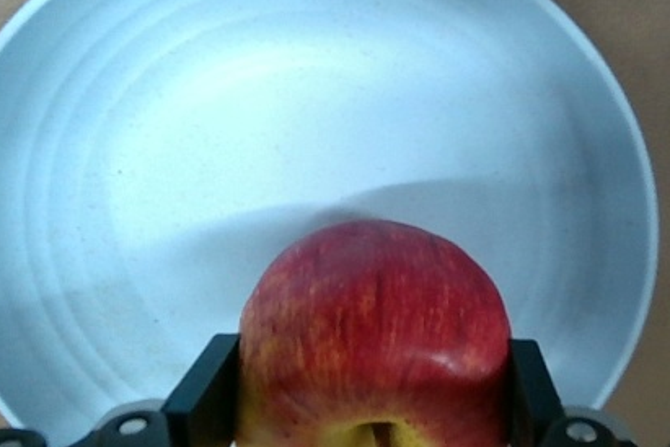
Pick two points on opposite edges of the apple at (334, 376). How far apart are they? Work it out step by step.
Real size: about 5.8 cm
Endpoints: (239, 375), (505, 379)
Size in pixels = sqrt((505 - 239)^2 + (379 - 375)^2) = 266 px
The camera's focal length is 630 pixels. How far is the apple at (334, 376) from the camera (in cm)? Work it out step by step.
Distance from the camera = focal length * real size / size in pixels = 630 * 5.8 / 266 = 13.7 cm
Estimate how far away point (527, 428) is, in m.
0.128
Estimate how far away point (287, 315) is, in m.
0.135
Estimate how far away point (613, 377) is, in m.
0.191
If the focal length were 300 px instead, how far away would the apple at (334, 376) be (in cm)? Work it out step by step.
Distance from the camera = focal length * real size / size in pixels = 300 * 5.8 / 266 = 6.5 cm
